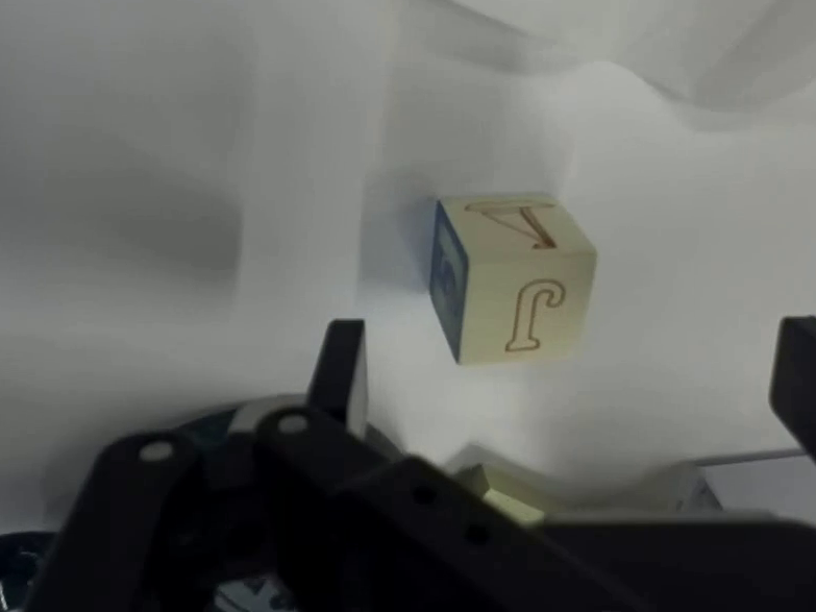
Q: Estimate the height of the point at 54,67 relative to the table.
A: 0.0 centimetres
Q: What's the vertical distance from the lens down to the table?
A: 16.1 centimetres
